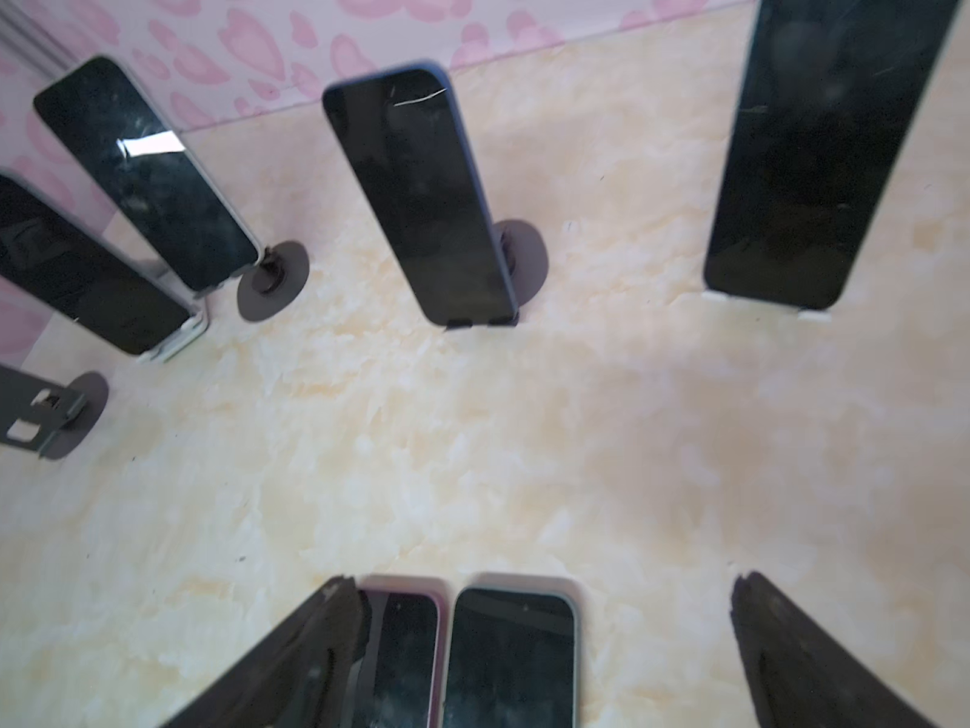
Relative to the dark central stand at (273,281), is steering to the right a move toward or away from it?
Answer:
away from
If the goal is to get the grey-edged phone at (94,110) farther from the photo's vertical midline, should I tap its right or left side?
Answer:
right
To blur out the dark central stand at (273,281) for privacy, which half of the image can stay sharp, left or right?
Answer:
right
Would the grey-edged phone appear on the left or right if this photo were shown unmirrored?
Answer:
left
